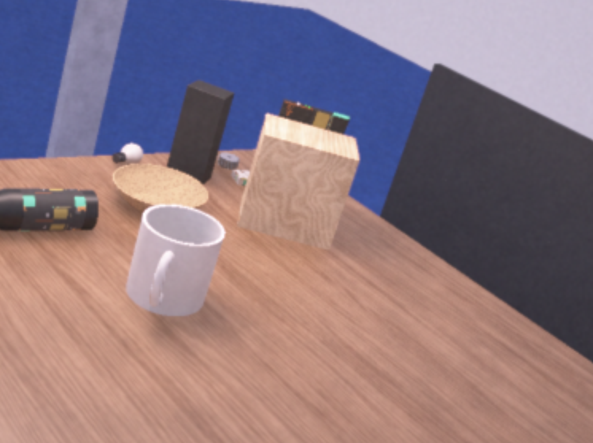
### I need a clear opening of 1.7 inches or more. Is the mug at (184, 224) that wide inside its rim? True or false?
True.

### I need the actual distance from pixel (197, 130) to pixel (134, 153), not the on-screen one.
3.6 inches.

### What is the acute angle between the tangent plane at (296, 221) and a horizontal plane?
90 deg.

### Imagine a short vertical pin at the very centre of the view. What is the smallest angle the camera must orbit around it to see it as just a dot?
66 deg.

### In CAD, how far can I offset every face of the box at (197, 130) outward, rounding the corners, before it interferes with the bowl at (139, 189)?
1.7 inches.

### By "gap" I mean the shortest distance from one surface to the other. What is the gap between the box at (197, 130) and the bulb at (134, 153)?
1.3 inches.

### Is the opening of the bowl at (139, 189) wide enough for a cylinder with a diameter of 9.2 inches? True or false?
False.

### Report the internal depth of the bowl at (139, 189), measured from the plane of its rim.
1.1 inches.

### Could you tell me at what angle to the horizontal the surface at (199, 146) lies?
90 deg.

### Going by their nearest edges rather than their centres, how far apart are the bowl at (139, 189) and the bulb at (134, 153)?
1.8 inches.

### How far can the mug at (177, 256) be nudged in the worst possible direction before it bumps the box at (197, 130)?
9.7 inches.

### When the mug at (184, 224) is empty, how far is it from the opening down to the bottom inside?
3.0 inches.

